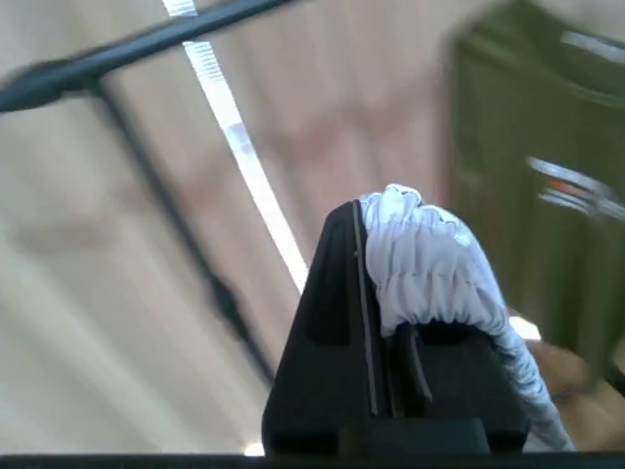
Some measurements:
<question>From where this photo was taken, how far away is the spot at pixel (181, 352)?</question>
<answer>around 89.6cm</answer>
<question>Would you say the spot at pixel (175, 382) or the spot at pixel (580, 237) is farther from the camera?</question>
<answer>the spot at pixel (175, 382)</answer>
<question>Tell me the distance from the camera to the spot at pixel (336, 24).</question>
<answer>around 65.4cm</answer>
<question>Which object lies further away from the lens, the spot at pixel (612, 237) or the spot at pixel (162, 115)?</question>
<answer>the spot at pixel (162, 115)</answer>
